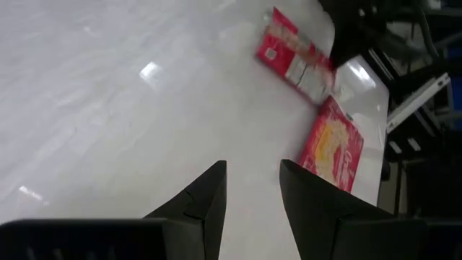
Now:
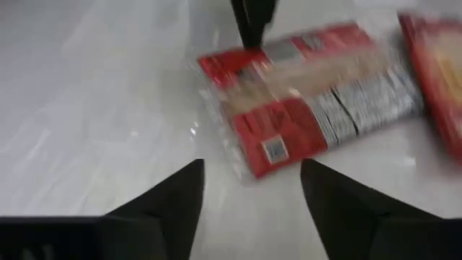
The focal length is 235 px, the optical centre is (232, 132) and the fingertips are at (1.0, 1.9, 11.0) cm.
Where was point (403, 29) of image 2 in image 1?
[324, 103]
